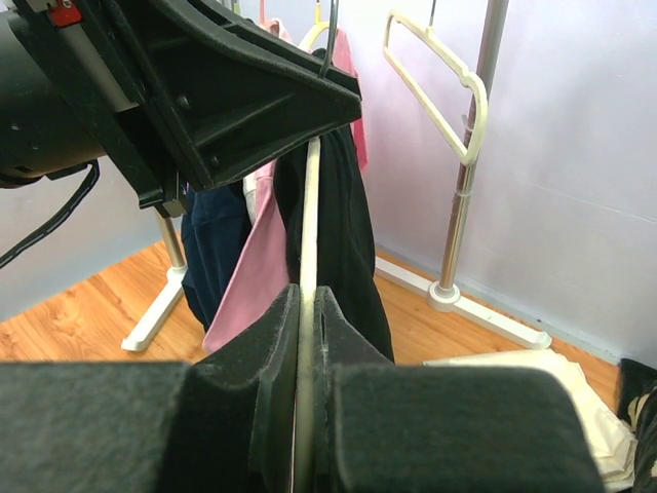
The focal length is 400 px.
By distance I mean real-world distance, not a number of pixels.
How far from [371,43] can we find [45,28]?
0.669 metres

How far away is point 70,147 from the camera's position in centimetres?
15.0

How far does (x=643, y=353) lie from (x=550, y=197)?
0.295 meters

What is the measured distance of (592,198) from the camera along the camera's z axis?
1.898 ft

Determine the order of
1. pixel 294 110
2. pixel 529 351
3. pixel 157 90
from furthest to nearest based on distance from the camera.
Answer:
1. pixel 529 351
2. pixel 294 110
3. pixel 157 90

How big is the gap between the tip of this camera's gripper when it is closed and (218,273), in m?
0.264

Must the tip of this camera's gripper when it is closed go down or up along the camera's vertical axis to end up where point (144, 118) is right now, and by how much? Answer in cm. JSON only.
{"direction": "up", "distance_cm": 6.8}

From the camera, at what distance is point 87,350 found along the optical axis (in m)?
0.668

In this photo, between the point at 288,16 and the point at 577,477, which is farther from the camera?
the point at 288,16

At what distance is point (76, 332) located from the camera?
0.701 meters

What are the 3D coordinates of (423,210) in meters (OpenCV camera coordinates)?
(0.194, -0.067, 0.792)

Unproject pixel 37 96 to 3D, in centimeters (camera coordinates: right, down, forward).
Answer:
(-9.8, -5.0, 13.4)

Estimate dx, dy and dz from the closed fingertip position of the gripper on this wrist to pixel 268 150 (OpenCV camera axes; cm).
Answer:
(-2.0, -6.2, 3.3)

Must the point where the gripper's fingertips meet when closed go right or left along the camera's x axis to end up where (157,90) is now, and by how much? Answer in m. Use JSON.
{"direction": "left", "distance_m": 0.053}

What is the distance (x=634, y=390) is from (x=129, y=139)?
0.725m

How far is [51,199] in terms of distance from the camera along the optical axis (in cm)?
75.0

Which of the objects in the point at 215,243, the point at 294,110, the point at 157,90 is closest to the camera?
the point at 157,90

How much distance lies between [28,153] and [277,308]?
4.47 inches

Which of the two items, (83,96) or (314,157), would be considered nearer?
(83,96)

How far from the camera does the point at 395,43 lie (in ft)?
2.195

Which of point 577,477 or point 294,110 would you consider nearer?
point 577,477

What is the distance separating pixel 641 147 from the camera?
51.3cm

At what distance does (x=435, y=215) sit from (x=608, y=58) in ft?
1.183

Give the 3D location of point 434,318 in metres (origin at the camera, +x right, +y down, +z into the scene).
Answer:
(0.195, 0.134, 0.715)

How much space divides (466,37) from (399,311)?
1.508ft

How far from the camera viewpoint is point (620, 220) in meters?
0.568

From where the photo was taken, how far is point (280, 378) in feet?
0.251
